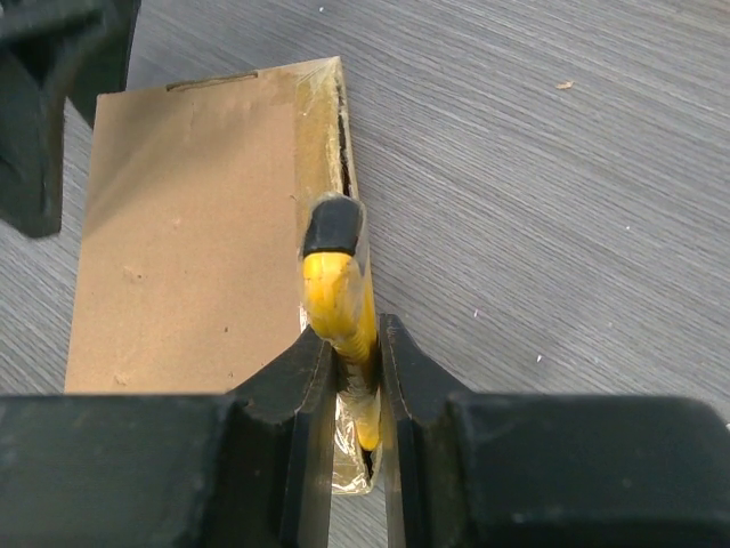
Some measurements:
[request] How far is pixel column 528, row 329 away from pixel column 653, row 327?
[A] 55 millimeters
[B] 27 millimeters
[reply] [A] 55 millimeters
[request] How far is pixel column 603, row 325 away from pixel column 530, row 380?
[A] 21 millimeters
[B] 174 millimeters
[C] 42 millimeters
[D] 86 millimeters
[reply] [C] 42 millimeters
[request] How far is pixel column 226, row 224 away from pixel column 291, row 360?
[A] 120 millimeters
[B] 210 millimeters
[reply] [A] 120 millimeters
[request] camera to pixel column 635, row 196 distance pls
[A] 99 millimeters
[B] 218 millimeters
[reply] [B] 218 millimeters
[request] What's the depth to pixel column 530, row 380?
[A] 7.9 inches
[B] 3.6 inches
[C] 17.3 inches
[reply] [A] 7.9 inches
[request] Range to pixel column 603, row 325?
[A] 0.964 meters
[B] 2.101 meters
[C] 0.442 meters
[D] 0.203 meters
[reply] [D] 0.203 meters
